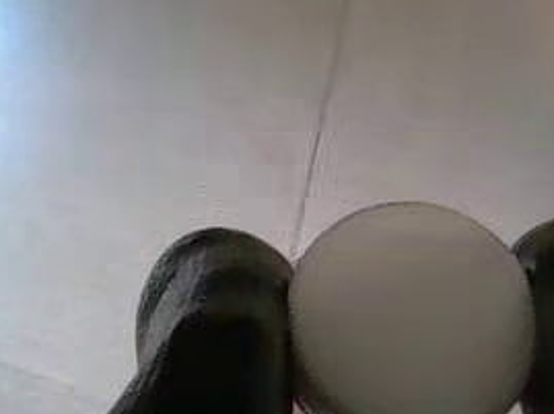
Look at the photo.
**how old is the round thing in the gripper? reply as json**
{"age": null, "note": "can't tell from the photo"}

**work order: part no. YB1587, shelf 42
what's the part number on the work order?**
it's YB1587

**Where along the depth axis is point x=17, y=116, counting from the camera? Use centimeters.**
79.7 centimeters

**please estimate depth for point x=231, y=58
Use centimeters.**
71.0 centimeters

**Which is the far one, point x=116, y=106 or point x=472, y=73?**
Point x=116, y=106

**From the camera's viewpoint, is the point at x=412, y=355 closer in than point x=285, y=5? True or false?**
True

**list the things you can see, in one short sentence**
there's a round greyish object, two dark gripper fingers and a pale surface with thin lines.

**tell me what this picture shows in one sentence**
a round, pale greyish object sits between two dark gripper fingers, with a light surface crossed by a thin dark line behind it.

